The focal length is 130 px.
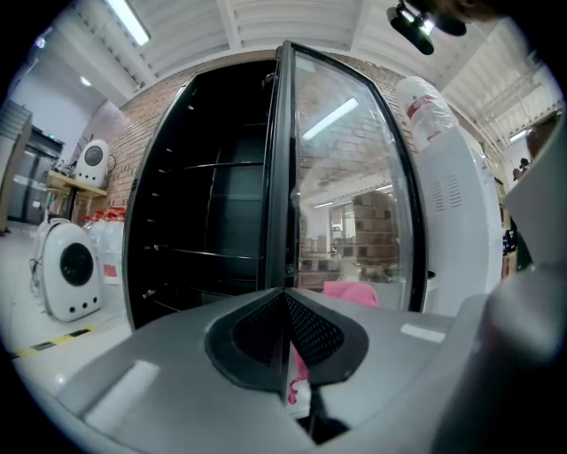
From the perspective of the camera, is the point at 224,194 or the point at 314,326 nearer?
the point at 314,326

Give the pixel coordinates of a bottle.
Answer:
(423,108)

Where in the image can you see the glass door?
[354, 195]

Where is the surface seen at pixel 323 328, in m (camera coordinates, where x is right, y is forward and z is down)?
(0.023, 0.063, 0.060)

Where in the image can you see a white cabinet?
[446, 222]

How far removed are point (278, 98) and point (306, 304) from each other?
245mm

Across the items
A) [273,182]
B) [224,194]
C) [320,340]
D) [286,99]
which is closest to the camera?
[320,340]

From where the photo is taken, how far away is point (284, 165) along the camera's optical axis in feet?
0.45

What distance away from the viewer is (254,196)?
530mm

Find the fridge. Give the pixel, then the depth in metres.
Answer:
(205, 222), 0.509 metres

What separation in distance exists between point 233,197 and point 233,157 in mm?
198

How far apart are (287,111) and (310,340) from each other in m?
0.24

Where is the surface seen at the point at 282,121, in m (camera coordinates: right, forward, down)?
(-0.001, 0.147, -0.130)

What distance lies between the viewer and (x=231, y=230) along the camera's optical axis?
51.0cm

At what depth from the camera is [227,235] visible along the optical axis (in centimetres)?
50.7

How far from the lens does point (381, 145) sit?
0.956 feet

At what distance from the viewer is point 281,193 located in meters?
0.13

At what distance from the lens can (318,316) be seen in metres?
0.07

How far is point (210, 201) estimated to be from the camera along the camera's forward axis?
1.733 feet

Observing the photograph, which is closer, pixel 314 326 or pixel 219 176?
pixel 314 326

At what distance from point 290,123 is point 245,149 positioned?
500 mm
